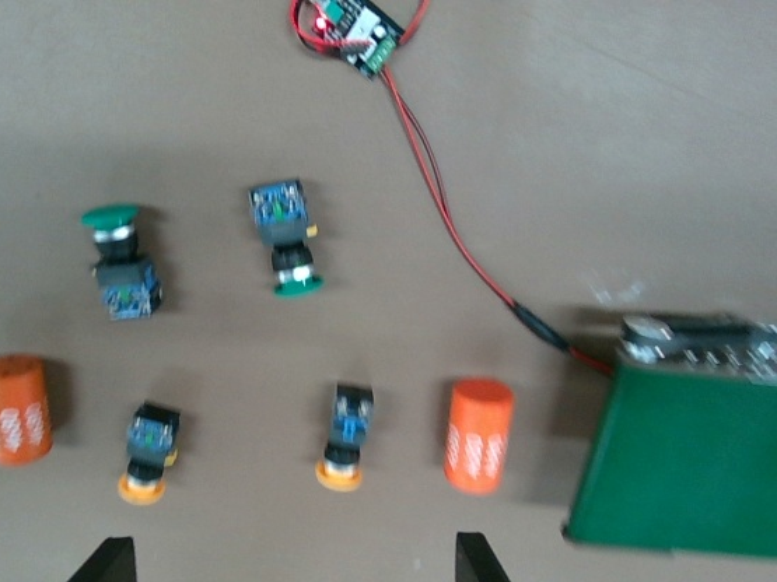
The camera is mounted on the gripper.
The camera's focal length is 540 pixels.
Which horizontal direction does the red-wired circuit board at 359,30 take toward the yellow buttons at 147,449 in this image, right or left? Return JSON.
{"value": "left"}
Is the long dark green conveyor belt at 685,460 within the 900 millimeters mark from the gripper's fingertips when measured in a straight line? Return JSON.
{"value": true}
Which vertical direction in the frame gets the long dark green conveyor belt at 685,460 over to the red-wired circuit board at 359,30? Return JSON.
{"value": "up"}
